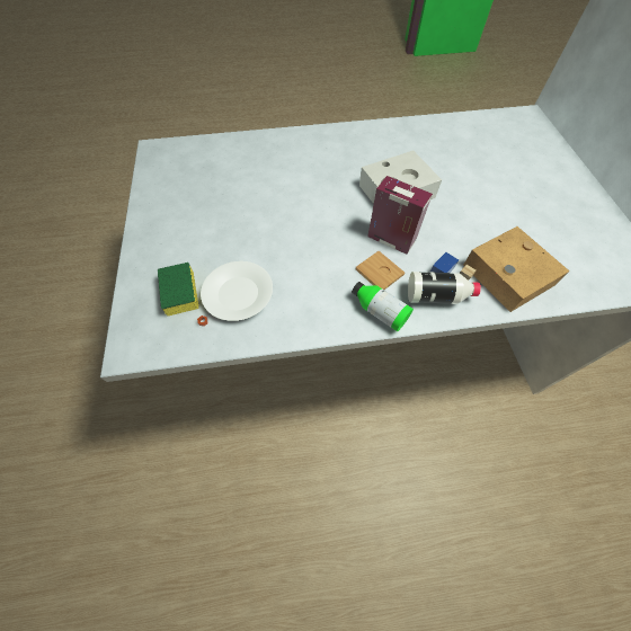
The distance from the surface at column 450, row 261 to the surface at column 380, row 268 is 6.1 inches.
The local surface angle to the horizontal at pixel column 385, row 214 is 90 deg.
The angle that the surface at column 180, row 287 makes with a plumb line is 90 deg.
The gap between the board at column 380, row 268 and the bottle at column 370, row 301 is 0.7 inches.
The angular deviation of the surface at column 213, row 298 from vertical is 66 deg.
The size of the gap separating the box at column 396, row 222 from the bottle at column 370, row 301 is 5.6 inches.
